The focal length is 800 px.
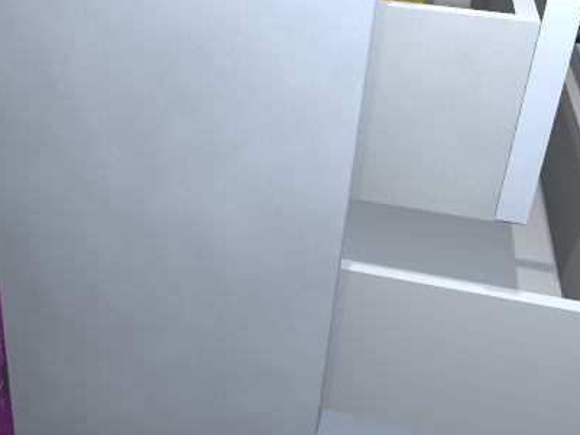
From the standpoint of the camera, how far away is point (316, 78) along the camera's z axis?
28.4 centimetres

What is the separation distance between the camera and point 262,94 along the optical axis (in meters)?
0.290

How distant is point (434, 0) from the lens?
621 millimetres

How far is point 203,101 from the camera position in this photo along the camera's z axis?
0.296m

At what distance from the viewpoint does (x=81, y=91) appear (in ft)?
0.995

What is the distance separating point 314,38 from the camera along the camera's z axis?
0.277 m

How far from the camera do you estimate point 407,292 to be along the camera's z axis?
13.63 inches
